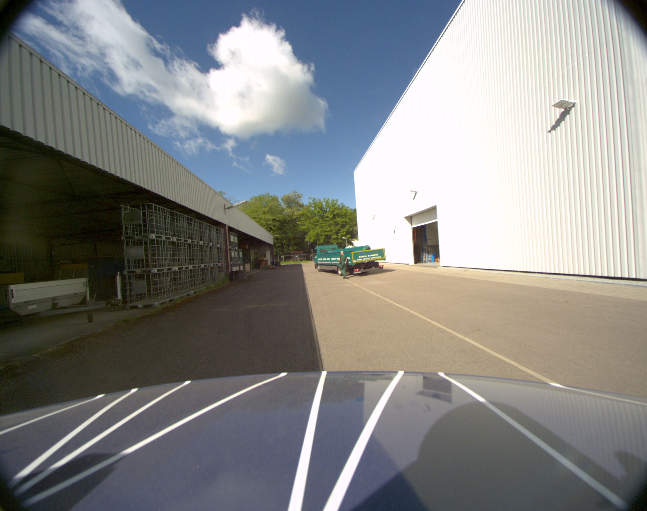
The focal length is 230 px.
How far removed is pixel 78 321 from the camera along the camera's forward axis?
265 inches

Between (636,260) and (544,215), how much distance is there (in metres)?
2.91

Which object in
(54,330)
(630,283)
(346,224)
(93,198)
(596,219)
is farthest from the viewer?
(346,224)

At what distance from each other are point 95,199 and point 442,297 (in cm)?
1600

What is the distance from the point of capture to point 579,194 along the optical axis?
7.69m

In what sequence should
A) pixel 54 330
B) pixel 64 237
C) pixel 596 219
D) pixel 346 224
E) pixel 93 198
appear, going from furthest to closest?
pixel 346 224 → pixel 64 237 → pixel 93 198 → pixel 596 219 → pixel 54 330

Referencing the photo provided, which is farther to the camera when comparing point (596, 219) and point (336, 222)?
point (336, 222)

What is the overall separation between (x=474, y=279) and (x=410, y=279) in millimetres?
2969

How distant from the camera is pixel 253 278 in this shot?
726 inches

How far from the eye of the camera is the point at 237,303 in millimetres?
8750

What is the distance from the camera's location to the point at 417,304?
7.09 meters

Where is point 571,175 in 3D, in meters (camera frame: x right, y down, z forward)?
(8.52, -2.86, 7.83)

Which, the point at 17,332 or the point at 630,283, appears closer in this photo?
the point at 17,332

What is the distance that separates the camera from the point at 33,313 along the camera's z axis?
5.40 m

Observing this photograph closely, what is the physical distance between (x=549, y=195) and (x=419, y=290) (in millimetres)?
5983

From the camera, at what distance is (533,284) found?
26.8 ft

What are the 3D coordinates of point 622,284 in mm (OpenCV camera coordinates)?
(9071, 811, 6917)

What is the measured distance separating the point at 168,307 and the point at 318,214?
47556 millimetres

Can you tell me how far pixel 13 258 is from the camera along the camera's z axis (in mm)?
15227

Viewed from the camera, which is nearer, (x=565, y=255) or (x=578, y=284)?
(x=578, y=284)

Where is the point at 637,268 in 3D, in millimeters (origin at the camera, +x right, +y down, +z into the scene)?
(8897, 305, 6473)

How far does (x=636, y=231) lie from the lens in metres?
6.43

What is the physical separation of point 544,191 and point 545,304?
551 centimetres
